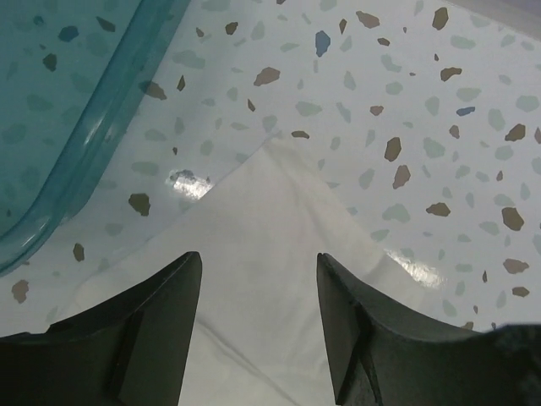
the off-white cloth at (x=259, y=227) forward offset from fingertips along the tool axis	3.0 in
